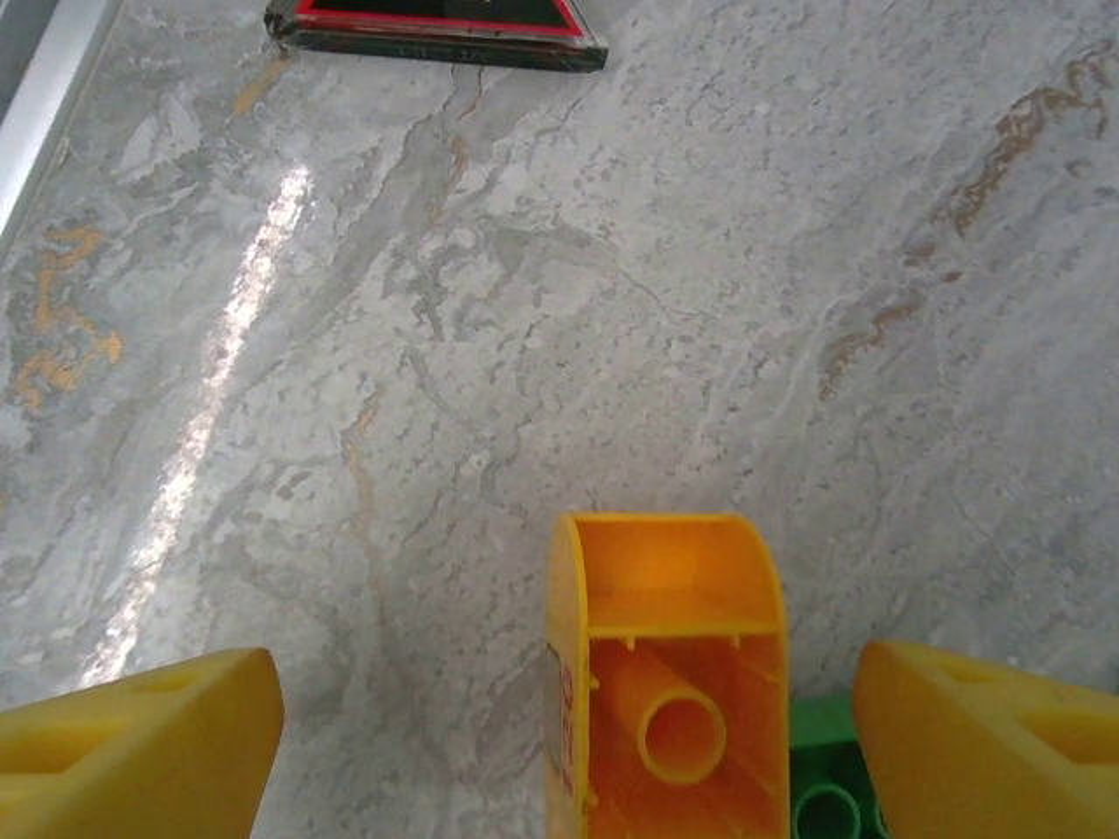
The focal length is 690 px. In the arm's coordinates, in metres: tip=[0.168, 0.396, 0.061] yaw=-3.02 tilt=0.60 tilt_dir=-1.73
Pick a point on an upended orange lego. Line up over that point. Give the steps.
Upended orange lego: at (665, 672)
Going straight down, the gripper lands at: (562, 670)
Error right in the picture ≈ 0.016 m
Error up in the picture ≈ -0.002 m
Picture right, in the arm's axes = (cos(yaw), sin(yaw)) = (cos(-3.02), sin(-3.02)) = (-0.993, -0.121)
Picture up, in the arm's axes = (-sin(yaw), cos(yaw)) = (0.121, -0.993)
Move = error right × picture right + error up × picture up = 0.016 × (-0.993, -0.121) + (-0.002) × (0.121, -0.993) = (-0.016, 0.000) m
Target = tip + move = (0.168, 0.396) + (-0.016, 0.000) = (0.152, 0.396) m
Length of the move = √((-0.016)² + 0.000²) = 0.016 m
Lined up before the move (within 0.02 m)? 0.016 < 0.02, so yes
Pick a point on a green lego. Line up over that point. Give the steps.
Green lego: at (822, 796)
Going straight down, the gripper lands at: (562, 670)
Error right in the picture ≈ 0.051 m
Error up in the picture ≈ -0.029 m
Picture right, in the arm's axes = (cos(yaw), sin(yaw)) = (cos(-3.02), sin(-3.02)) = (-0.993, -0.121)
Picture up, in the arm's axes = (-sin(yaw), cos(yaw)) = (0.121, -0.993)
Move = error right × picture right + error up × picture up = 0.051 × (-0.993, -0.121) + (-0.029) × (0.121, -0.993) = (-0.054, 0.023) m
Target = tip + move = (0.168, 0.396) + (-0.054, 0.023) = (0.114, 0.419) m
Length of the move = √((-0.054)² + 0.023²) = 0.059 m
Lined up before the move (within 0.02 m)? 0.059 ≥ 0.02, so no
